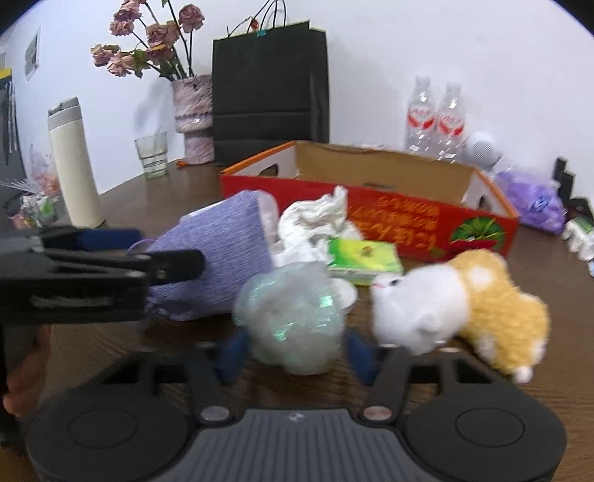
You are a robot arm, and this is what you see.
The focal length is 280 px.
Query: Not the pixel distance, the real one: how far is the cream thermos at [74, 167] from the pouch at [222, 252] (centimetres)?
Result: 35.4 cm.
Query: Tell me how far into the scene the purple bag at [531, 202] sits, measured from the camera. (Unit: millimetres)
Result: 326 mm.
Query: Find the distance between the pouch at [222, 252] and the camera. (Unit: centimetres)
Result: 17.4 cm.
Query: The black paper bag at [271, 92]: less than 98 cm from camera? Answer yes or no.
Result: Yes.
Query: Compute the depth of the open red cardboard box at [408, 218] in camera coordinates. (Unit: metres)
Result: 0.244 m.
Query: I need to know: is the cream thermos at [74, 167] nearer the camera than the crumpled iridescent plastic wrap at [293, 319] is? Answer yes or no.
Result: No.
